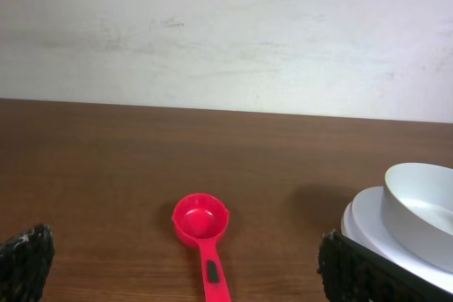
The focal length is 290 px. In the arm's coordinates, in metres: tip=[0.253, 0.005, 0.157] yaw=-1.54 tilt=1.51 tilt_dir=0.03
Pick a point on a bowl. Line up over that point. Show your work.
Bowl: pixel (426, 206)
Spot straight below the gripper: below the image
Offset right in the image ~ 0.264 m
Offset up in the image ~ 0.173 m
Image right, in the arm's axes = (cos(yaw), sin(yaw)) = (cos(-1.54), sin(-1.54)) = (0.031, -1.000)
Image up, in the arm's axes = (-sin(yaw), cos(yaw)) = (1.000, 0.031)
Move = offset right * image right + offset up * image up = 0.264 * (0.031, -1.000) + 0.173 * (1.000, 0.031) = (0.181, -0.259) m
Target = tip + move = (0.253, 0.005) + (0.181, -0.259) = (0.434, -0.254) m
Distance to move = sqrt(0.181**2 + (-0.259)**2) = 0.316 m
Lined up already (within 0.02 m)? 0.316 >= 0.02, so no
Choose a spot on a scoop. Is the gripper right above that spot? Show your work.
Scoop: pixel (201, 214)
Spot straight below the gripper: below the image
Offset right in the image ~ 0.017 m
Offset up in the image ~ 0.177 m
Image right, in the arm's axes = (cos(yaw), sin(yaw)) = (cos(-1.54), sin(-1.54)) = (0.031, -1.000)
Image up, in the arm's axes = (-sin(yaw), cos(yaw)) = (1.000, 0.031)
Move = offset right * image right + offset up * image up = 0.017 * (0.031, -1.000) + 0.177 * (1.000, 0.031) = (0.178, -0.012) m
Target = tip + move = (0.253, 0.005) + (0.178, -0.012) = (0.431, -0.007) m
Distance to move = sqrt(0.178**2 + (-0.012)**2) = 0.178 m
Lined up (within 0.02 m)? 0.178 >= 0.02, so no
